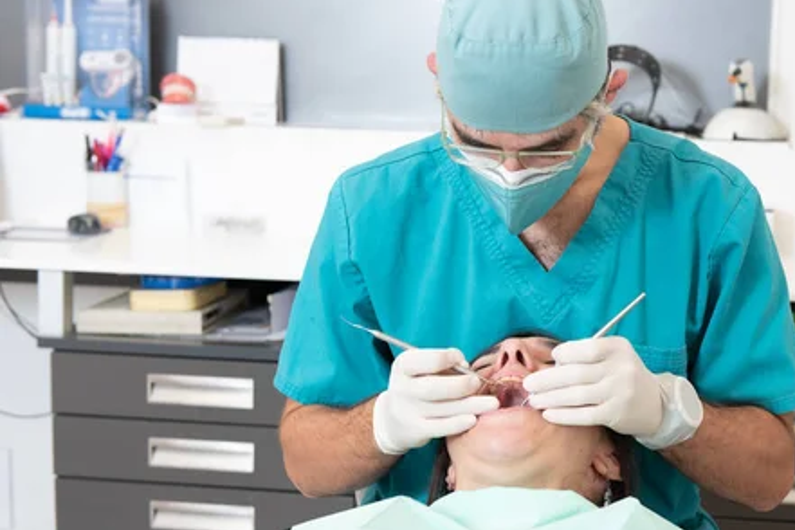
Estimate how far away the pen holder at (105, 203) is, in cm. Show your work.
Endpoints: (107, 171), (107, 229)
True size: about 11.8 cm
Apparent size = 229 - 171 = 58 px
Focal length: about 1300 px
Distance = focal length * true size / apparent size = 1300 * 11.8 / 58 = 264.5 cm
